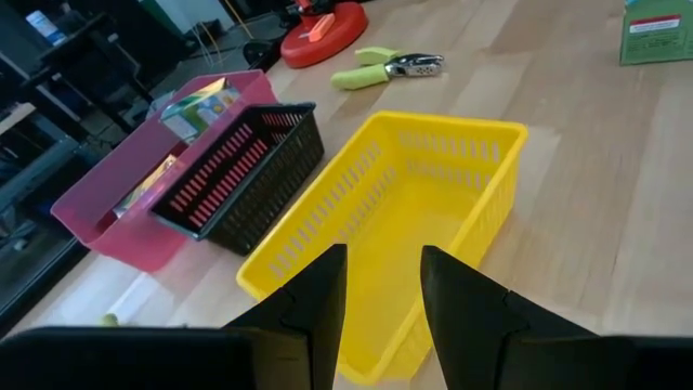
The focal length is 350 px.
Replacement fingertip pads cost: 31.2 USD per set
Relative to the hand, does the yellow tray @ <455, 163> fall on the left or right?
right

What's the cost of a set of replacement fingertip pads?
A set costs 31.2 USD.

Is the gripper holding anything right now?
No, the fingers are open with nothing gripped between them.

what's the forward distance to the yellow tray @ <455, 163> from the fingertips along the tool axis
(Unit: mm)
136

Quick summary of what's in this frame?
A gripper's black fingers are over a wooden table with yellow, black and pink plastic baskets, a green-handled kitchen tool, a red round object and part of a green box.

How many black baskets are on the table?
There is one black basket.

